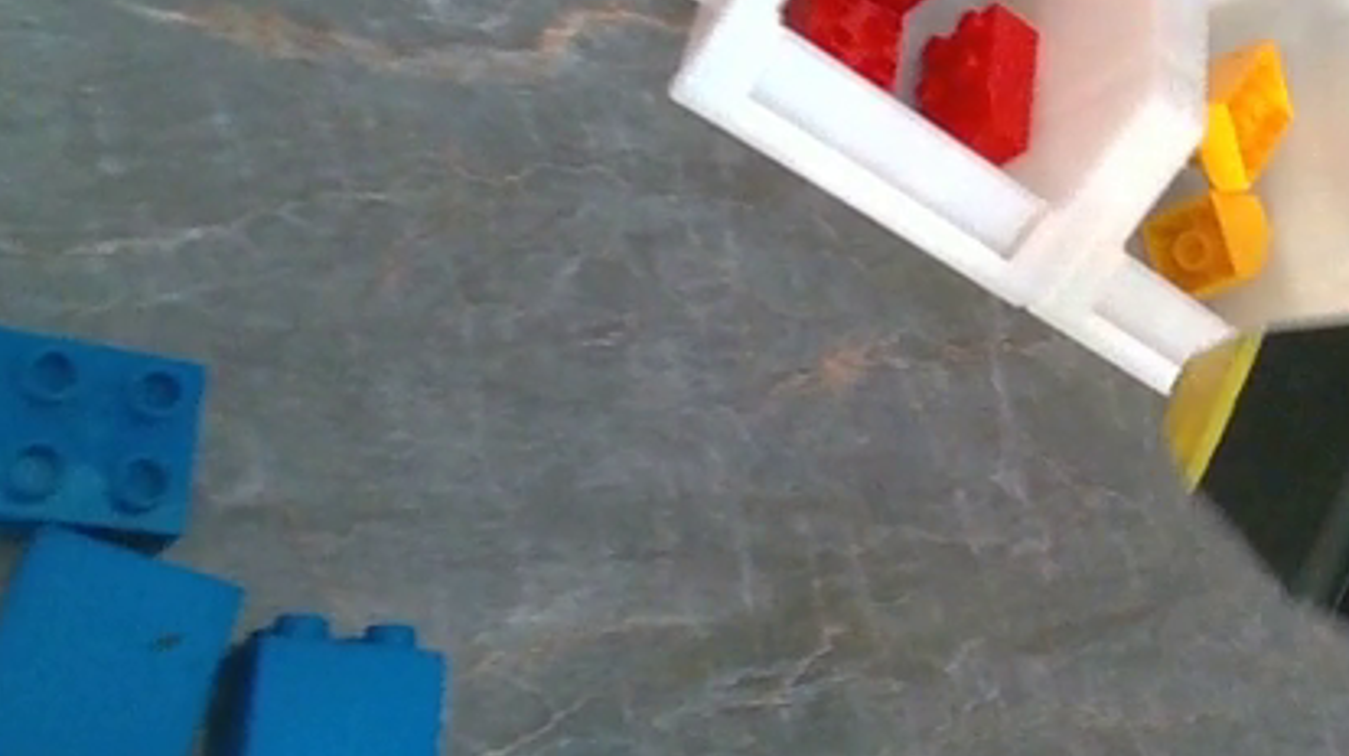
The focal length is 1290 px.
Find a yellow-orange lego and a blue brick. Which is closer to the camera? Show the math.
Yellow-orange lego: pixel (1210, 242), depth ≈ 43.8 cm
Blue brick: pixel (327, 721), depth ≈ 21.2 cm
Compare the depths: 21.2 < 43.8
Closer: blue brick
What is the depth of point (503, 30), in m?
0.316
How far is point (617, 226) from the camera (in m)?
0.319
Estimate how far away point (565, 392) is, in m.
0.296
